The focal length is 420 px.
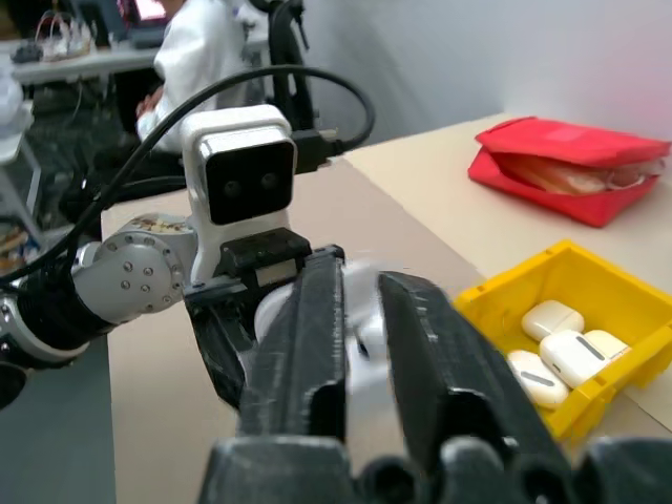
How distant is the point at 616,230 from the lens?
0.53m

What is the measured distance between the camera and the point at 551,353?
327mm

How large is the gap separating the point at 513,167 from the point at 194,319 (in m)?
0.56

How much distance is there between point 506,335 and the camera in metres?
0.38

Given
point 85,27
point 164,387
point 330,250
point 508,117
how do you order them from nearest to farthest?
point 330,250 < point 164,387 < point 508,117 < point 85,27

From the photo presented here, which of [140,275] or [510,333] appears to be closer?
[140,275]

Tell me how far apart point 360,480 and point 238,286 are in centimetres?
13.9

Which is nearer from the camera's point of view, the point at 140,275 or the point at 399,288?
the point at 399,288

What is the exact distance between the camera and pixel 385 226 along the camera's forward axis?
550 mm

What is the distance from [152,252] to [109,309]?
5.3 cm

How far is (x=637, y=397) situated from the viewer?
1.098 ft

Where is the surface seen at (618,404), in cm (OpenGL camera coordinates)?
(22.9, -12.4, -33.0)

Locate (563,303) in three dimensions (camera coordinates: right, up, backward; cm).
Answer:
(22.1, -5.2, -39.8)

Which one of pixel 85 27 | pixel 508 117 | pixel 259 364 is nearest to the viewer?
pixel 259 364

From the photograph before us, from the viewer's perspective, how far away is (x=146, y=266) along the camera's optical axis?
258 millimetres

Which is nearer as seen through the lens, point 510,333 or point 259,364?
point 259,364

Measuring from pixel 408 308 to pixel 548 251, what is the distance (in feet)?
1.15

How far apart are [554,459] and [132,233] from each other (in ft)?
0.83

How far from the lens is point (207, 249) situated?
0.652 ft

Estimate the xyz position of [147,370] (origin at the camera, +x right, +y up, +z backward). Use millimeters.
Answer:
(-167, -108, -371)

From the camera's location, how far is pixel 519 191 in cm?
58.0

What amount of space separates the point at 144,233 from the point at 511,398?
9.38 inches

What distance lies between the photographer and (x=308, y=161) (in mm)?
214
